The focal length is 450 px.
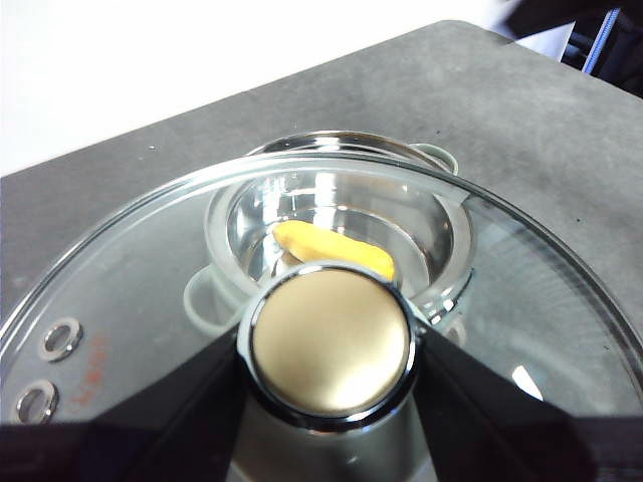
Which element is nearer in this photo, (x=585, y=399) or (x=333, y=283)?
(x=333, y=283)

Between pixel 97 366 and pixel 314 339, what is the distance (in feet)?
0.443

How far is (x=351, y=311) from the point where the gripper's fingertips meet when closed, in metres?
0.029

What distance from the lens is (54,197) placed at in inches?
23.58

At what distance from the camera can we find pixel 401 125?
0.729 m

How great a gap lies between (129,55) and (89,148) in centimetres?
14.6

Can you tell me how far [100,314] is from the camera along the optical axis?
197 mm

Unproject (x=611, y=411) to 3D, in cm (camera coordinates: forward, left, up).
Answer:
(17.3, -10.7, -6.4)

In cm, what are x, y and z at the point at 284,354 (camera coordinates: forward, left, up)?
(10.0, 1.0, -2.5)

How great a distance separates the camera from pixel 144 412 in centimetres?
8.2

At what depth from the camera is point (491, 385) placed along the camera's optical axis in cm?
9.1

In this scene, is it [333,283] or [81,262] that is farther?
[81,262]

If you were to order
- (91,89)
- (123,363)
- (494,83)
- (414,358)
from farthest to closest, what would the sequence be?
(494,83) → (91,89) → (123,363) → (414,358)

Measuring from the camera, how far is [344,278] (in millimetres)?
113

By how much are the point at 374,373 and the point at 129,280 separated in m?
0.148

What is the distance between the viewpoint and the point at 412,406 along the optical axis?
117 millimetres

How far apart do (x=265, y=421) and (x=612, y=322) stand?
0.448ft

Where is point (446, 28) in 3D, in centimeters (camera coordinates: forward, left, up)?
(97.9, -25.1, 45.6)

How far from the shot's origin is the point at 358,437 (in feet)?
0.338

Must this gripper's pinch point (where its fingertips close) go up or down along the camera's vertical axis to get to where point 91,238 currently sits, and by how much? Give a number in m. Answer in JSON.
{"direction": "up", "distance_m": 0.028}

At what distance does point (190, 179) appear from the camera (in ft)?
0.689

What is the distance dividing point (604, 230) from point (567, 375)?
440 mm

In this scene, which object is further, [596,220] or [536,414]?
[596,220]

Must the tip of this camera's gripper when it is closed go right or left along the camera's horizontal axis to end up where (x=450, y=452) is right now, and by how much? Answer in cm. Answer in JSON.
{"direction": "right", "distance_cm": 2.6}

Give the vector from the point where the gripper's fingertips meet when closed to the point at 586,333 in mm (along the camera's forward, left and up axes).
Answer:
(49, -102, -10)

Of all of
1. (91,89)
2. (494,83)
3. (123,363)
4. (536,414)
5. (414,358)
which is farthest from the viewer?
(494,83)

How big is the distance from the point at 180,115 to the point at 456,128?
442mm
